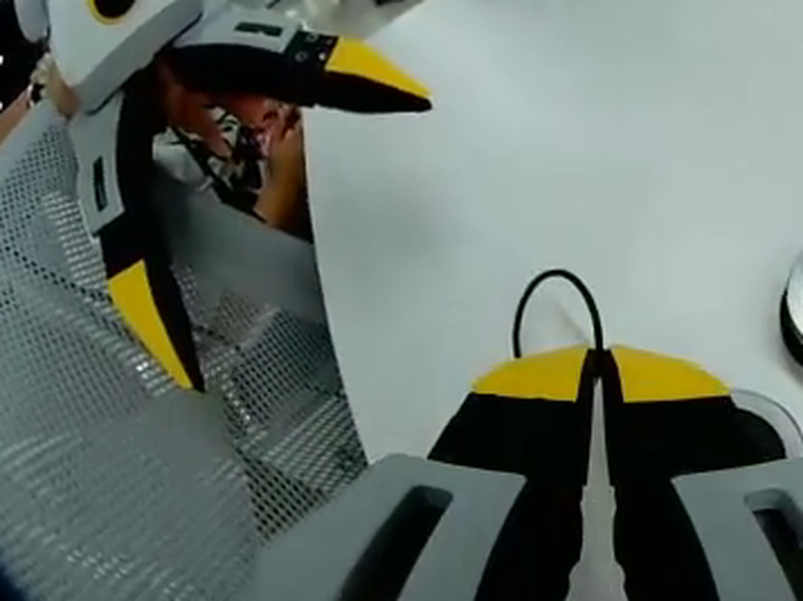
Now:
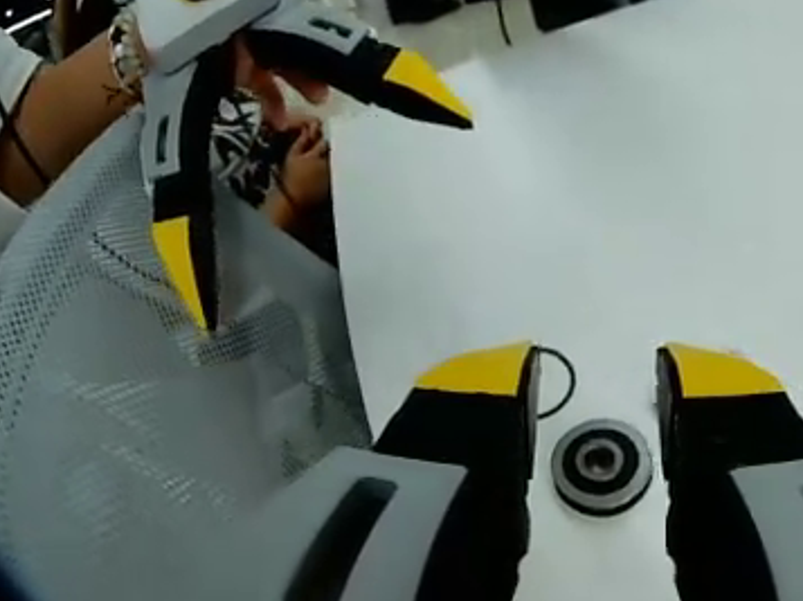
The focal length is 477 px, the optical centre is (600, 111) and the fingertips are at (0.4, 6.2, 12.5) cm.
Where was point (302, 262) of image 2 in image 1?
[277, 252]
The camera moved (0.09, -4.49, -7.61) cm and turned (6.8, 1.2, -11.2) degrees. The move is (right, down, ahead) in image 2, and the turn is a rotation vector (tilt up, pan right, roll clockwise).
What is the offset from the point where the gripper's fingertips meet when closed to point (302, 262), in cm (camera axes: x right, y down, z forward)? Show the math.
In image 1: (277, 252)
Lens distortion: too large to triangulate
Depth ≈ 27.9 cm
Right of the camera ≈ -21.1 cm
Down from the camera ≈ 10.7 cm
From the fingertips = (right, down, depth) − fingertips = (-21.1, 10.7, 27.9) − (0.4, 6.2, 12.5) = (-21.5, 4.5, 15.4) cm
Would the fingertips close on that exact spot? no
